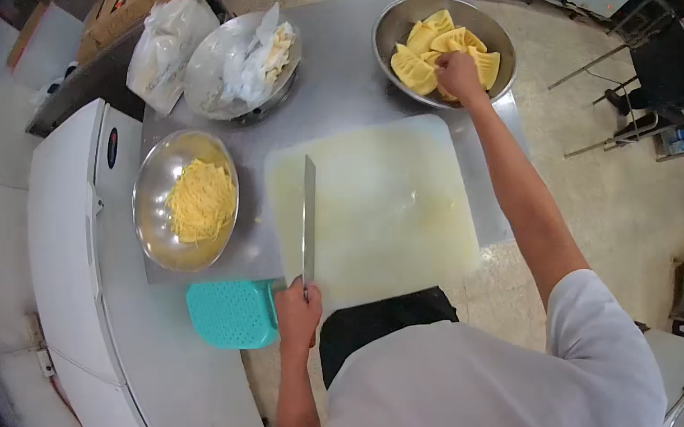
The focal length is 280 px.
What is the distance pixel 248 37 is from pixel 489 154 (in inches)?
23.75

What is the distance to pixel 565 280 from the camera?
20.5 cm

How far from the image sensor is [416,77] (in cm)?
52.5

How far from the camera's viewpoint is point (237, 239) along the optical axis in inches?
23.75

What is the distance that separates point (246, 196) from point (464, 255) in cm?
47.8

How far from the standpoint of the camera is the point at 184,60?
0.53 metres

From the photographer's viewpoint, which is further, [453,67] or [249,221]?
[249,221]

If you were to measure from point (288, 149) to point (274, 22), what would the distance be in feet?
1.03

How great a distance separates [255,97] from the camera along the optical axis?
536 mm

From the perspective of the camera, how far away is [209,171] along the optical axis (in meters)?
0.56

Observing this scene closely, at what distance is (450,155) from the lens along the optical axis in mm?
513

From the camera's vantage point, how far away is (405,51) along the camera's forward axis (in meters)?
0.53

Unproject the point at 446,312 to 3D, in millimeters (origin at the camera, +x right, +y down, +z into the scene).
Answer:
(248, 243, 607)

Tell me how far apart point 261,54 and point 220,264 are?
0.50m

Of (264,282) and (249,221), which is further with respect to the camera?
(264,282)

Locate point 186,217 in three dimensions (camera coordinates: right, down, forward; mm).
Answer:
(-359, 12, 565)

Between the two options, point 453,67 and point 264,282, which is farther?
point 264,282

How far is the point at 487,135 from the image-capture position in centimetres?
35.4

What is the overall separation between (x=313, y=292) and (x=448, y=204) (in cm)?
30.3

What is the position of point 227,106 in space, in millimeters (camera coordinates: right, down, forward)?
(-268, -241, 563)

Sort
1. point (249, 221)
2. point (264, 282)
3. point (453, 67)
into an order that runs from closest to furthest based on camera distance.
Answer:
point (453, 67)
point (249, 221)
point (264, 282)

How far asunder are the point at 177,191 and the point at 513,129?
0.83 metres

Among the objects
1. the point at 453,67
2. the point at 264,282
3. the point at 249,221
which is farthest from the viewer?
the point at 264,282
